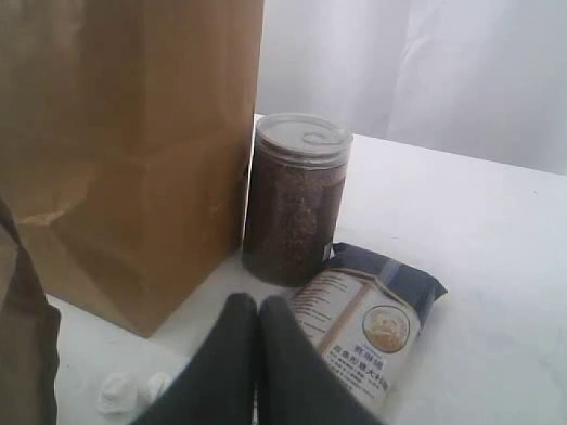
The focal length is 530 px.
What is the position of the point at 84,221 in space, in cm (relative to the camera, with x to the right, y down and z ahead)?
(-12.6, 0.6, 33.5)

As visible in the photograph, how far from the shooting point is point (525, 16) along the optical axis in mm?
670

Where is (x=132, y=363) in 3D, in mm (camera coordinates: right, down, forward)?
(-97, 97, 346)

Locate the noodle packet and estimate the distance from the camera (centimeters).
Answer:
(369,320), 36.4 centimeters

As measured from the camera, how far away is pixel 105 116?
0.279 metres

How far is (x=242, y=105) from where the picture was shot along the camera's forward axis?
0.389 m

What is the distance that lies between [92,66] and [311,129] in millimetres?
187

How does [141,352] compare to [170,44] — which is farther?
[141,352]

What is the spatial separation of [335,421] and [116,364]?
0.991 ft

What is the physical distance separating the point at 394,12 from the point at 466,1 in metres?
0.090

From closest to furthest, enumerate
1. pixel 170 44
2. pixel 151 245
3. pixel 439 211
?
1. pixel 170 44
2. pixel 151 245
3. pixel 439 211

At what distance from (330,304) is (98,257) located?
0.523 ft

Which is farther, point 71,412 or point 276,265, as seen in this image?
point 276,265

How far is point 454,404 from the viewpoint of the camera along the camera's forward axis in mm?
349

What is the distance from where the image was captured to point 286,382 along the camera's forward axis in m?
0.083

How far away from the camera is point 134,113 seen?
27.7 cm

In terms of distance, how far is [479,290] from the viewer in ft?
1.506

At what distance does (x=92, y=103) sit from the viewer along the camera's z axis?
0.282 metres
